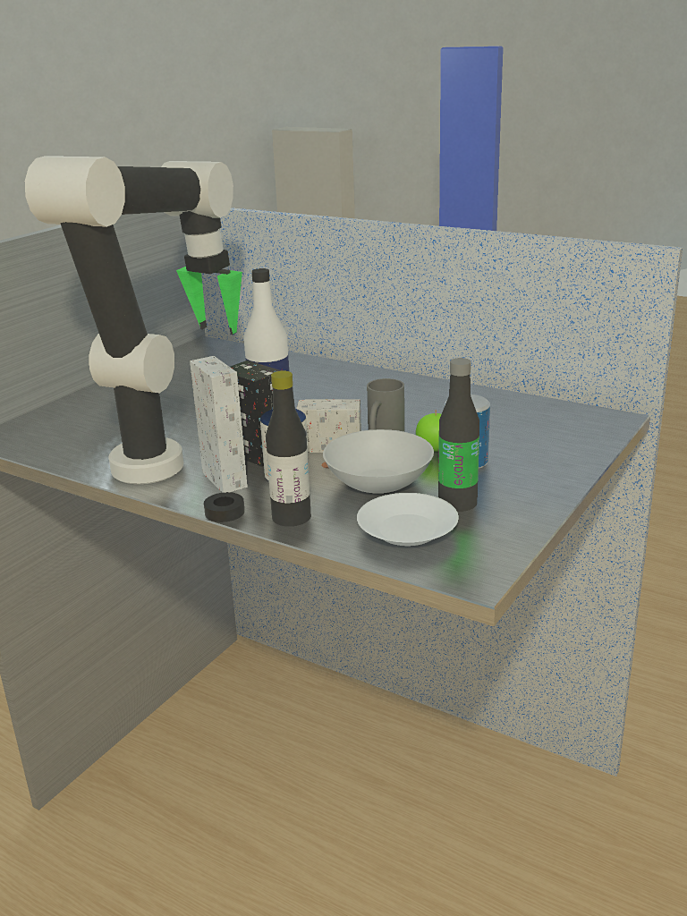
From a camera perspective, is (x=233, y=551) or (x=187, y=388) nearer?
(x=187, y=388)

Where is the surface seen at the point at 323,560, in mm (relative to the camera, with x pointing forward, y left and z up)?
(1310, 28, -145)

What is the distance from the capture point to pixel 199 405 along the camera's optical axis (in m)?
1.488

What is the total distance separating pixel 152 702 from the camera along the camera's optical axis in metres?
2.366

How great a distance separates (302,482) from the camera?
136.5cm

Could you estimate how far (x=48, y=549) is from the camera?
6.422 ft

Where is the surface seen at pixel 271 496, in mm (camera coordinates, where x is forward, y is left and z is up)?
(1382, 108, -57)

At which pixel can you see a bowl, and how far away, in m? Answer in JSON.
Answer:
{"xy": [378, 459], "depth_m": 1.555}

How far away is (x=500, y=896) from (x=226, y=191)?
1457mm

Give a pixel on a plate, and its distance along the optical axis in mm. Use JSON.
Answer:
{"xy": [407, 518], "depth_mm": 1387}

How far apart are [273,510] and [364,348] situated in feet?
2.414

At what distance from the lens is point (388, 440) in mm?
1560

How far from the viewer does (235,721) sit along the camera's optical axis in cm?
233.4

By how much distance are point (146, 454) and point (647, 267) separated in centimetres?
93.3

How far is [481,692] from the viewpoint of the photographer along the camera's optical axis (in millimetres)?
2244

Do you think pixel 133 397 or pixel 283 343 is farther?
pixel 283 343

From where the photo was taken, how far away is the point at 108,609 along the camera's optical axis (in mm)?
2155

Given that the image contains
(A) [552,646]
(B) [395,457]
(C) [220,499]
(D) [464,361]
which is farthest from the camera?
(A) [552,646]

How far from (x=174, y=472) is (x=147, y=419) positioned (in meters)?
0.103
